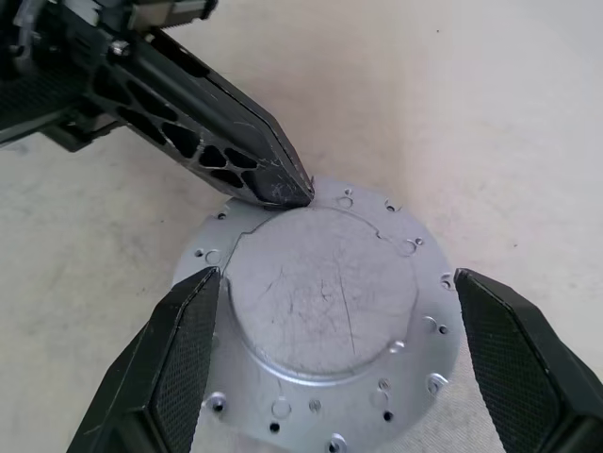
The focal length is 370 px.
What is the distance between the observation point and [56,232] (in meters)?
0.152

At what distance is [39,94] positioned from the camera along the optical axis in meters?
0.087

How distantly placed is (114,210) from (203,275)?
0.089 meters

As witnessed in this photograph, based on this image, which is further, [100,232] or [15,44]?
[100,232]

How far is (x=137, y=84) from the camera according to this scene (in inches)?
3.80

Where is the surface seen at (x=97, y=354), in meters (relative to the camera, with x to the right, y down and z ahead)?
(-0.070, 0.046, 0.130)

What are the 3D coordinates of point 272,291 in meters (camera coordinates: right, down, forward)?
(-0.007, 0.019, 0.109)

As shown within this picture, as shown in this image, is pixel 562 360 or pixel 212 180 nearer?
pixel 562 360

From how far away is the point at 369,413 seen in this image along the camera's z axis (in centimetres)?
9.4

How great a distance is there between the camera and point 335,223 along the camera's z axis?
0.123 meters

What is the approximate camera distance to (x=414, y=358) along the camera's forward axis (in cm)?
10.2

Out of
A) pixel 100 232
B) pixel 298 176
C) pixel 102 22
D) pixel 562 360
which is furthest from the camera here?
pixel 100 232

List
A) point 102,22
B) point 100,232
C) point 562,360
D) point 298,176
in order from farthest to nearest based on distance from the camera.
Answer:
1. point 100,232
2. point 298,176
3. point 102,22
4. point 562,360

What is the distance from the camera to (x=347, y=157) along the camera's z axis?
0.594 feet

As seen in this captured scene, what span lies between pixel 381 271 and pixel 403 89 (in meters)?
0.138

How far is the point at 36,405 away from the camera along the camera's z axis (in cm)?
12.1

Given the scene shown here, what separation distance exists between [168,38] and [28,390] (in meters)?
0.122

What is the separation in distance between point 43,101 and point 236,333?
0.076 m

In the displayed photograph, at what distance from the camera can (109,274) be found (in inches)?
5.69

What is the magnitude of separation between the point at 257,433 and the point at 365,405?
0.028 metres

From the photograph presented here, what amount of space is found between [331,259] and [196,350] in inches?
2.02

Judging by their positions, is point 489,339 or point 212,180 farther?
point 212,180

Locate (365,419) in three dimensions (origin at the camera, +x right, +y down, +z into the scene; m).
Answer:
(0.017, 0.049, 0.093)
